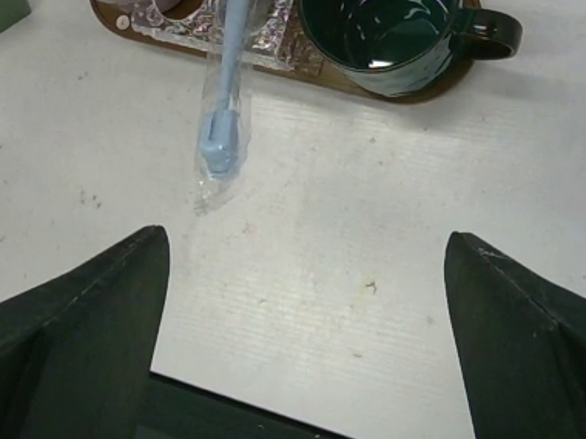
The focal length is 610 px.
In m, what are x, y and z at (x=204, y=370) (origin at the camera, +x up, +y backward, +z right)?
(-0.112, -0.469, -0.066)

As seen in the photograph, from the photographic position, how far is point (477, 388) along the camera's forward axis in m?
0.122

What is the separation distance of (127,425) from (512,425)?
0.072m

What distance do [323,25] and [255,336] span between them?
0.231 m

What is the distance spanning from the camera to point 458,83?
1.333 ft

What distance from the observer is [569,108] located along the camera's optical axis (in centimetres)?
38.4

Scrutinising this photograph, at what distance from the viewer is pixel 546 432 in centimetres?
8.7

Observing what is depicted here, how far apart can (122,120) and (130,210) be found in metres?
0.073

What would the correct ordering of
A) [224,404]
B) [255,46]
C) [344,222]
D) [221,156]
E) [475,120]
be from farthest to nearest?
1. [224,404]
2. [344,222]
3. [475,120]
4. [255,46]
5. [221,156]

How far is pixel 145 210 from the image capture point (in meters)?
0.485

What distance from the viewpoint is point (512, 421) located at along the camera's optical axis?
10.1cm

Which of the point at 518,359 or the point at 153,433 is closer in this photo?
the point at 518,359

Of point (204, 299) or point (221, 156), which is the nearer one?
point (221, 156)

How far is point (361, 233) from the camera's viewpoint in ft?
1.409

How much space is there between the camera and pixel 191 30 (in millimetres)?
354

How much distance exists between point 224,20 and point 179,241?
19.0 cm

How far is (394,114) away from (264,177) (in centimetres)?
10.6

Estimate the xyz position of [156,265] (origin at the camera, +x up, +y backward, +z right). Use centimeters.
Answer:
(-1.0, -14.1, -3.1)

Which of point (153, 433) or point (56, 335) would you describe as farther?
point (153, 433)

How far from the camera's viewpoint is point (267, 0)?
33.9 centimetres

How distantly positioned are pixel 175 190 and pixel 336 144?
0.134m

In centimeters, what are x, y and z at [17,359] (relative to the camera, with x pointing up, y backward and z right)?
(-1.7, -7.7, -3.4)

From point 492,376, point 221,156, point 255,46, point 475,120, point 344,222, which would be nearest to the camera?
point 492,376
